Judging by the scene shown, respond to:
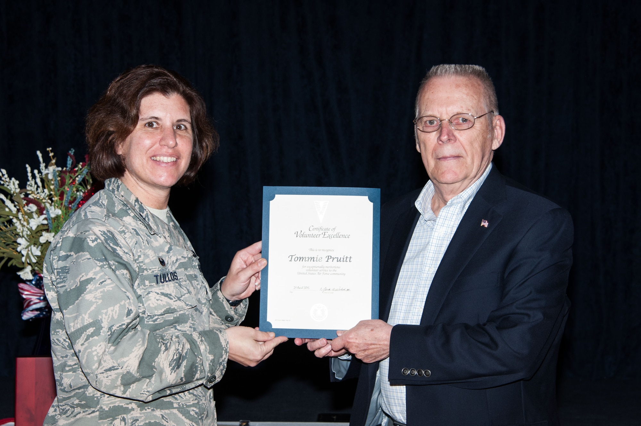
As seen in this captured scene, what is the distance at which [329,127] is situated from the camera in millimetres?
5016

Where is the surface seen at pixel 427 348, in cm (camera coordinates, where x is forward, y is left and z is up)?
(176, -36, -45)

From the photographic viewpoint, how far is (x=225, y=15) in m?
4.96

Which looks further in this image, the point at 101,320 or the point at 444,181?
the point at 444,181

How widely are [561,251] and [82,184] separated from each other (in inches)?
101

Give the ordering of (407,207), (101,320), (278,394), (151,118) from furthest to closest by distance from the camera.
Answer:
(278,394), (407,207), (151,118), (101,320)

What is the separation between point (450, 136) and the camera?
2.04 meters

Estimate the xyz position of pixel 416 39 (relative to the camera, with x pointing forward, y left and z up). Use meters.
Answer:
(4.92, -0.90, 1.61)

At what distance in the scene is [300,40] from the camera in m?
4.96

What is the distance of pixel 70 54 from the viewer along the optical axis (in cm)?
506

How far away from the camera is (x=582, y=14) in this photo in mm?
4879

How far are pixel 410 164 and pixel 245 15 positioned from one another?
2.08 meters

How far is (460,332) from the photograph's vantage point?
5.75 feet

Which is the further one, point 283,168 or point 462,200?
point 283,168

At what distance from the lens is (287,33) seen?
4965 mm

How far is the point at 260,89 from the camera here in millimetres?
4992

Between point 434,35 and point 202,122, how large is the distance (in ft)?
11.0

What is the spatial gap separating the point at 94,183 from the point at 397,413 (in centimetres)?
198

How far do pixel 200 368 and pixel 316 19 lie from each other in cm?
397

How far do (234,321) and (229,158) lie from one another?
293 cm

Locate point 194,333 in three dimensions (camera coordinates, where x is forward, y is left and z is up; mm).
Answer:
(1798, 429, -410)

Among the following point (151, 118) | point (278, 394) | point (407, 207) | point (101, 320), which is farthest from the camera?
point (278, 394)

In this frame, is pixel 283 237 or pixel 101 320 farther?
pixel 283 237
